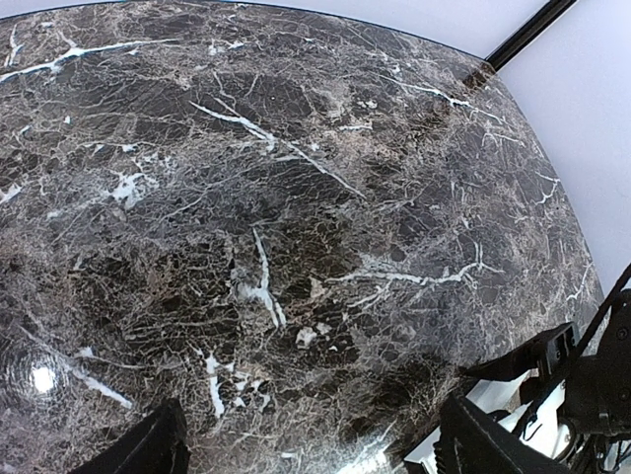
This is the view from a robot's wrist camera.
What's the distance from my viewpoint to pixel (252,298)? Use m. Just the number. 0.22
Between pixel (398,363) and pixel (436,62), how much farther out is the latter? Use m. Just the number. 0.22
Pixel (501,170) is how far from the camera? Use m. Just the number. 0.42
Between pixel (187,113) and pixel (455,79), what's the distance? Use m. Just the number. 0.44
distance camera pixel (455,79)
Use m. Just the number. 0.47
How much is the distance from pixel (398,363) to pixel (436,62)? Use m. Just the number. 0.46
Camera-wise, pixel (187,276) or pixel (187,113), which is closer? pixel (187,276)
